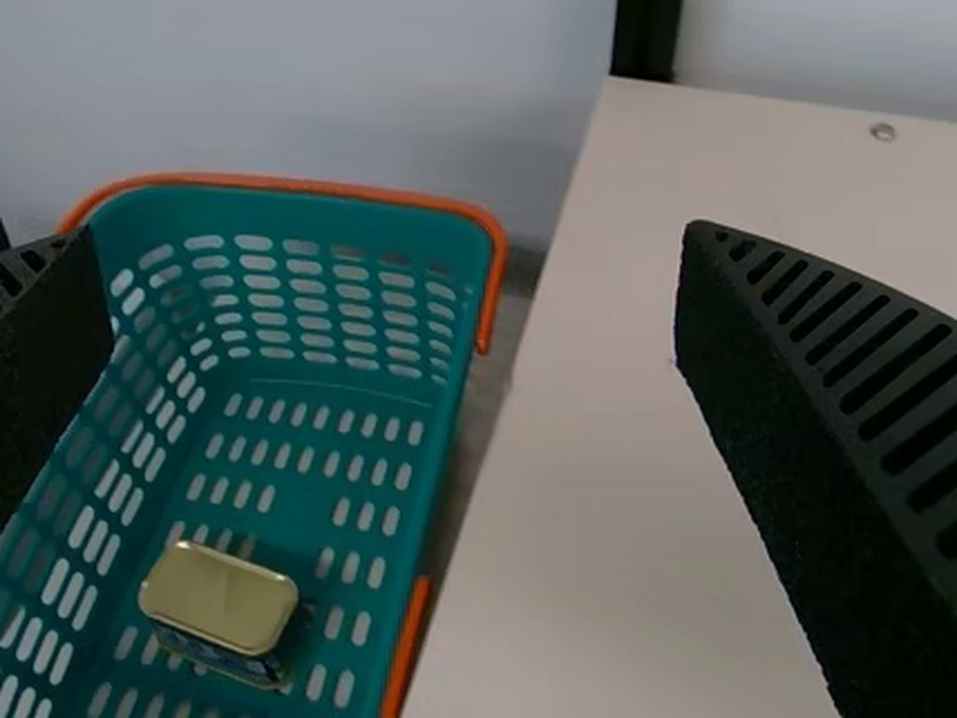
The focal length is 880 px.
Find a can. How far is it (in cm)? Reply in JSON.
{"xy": [220, 596], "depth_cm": 50.2}
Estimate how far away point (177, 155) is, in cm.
78.5
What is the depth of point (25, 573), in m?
0.490
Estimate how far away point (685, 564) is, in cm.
34.2
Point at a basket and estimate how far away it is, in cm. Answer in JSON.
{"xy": [215, 385], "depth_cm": 66.3}
